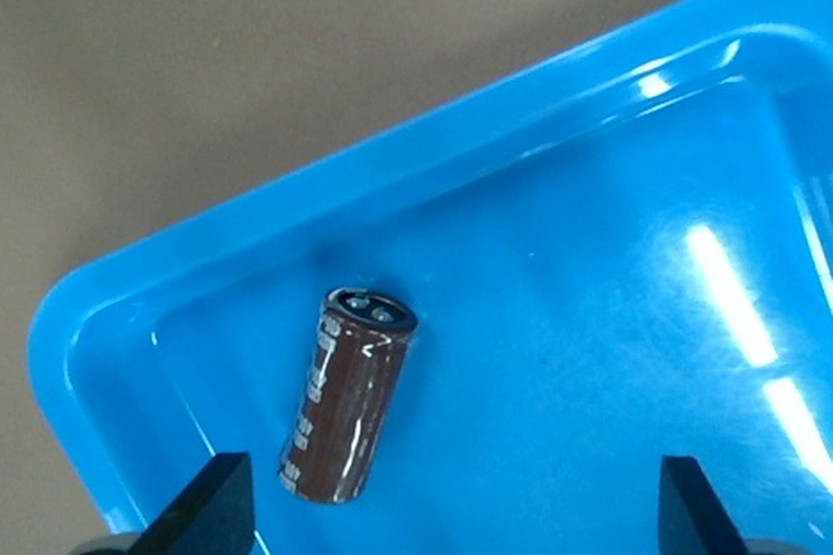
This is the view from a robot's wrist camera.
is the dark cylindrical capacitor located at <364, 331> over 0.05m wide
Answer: nope
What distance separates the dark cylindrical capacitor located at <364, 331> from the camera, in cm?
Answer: 19.7
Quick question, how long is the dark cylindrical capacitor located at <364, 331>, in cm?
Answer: 6.5
